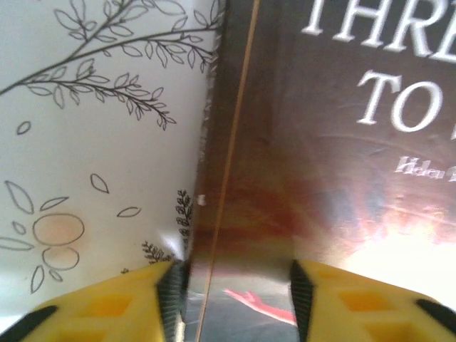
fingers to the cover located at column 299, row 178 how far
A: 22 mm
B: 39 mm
B

